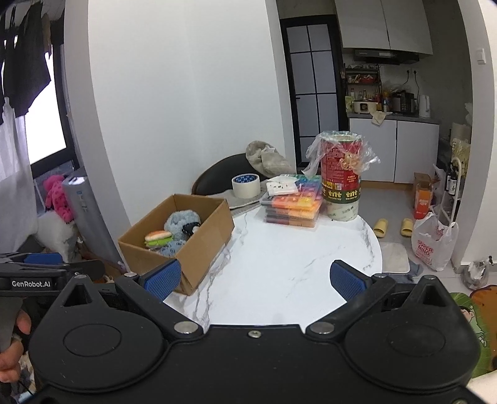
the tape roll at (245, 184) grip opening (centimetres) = 8.3
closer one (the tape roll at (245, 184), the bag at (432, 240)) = tape roll
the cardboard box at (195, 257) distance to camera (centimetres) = 38.8
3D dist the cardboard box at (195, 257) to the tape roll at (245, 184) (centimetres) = 33.7
